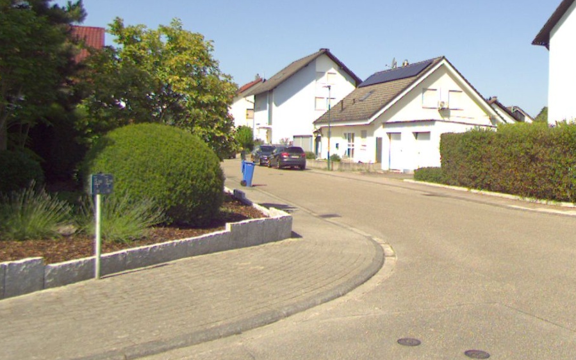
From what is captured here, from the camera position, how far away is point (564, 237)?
10.5 m

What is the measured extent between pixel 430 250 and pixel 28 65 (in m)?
6.54

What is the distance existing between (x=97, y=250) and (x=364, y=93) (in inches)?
1603

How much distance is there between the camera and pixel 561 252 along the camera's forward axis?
8885 mm

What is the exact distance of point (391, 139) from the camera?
38.5m

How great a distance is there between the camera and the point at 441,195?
19.2 metres

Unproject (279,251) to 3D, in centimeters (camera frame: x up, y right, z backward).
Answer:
(-92, -10, -869)

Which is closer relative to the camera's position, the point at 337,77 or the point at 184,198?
the point at 184,198

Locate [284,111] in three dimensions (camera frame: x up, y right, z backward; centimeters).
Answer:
(711, -20, -6813)

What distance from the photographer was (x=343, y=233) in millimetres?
10742

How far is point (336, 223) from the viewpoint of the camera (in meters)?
12.4

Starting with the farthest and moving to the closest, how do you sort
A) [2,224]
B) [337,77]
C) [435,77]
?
[337,77]
[435,77]
[2,224]

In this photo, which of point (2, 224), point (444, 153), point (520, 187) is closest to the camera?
point (2, 224)

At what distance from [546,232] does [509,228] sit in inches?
27.9

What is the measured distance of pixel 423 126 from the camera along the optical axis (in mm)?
33706

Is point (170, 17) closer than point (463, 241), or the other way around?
point (463, 241)

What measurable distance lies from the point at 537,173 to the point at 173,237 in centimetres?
1296

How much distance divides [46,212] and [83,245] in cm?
172

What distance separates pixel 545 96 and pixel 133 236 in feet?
78.0

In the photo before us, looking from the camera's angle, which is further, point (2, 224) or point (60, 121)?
point (60, 121)

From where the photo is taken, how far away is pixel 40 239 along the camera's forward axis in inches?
306

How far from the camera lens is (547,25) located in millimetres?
27156

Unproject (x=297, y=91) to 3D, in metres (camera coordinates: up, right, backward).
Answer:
(9.18, 1.17, -68.36)
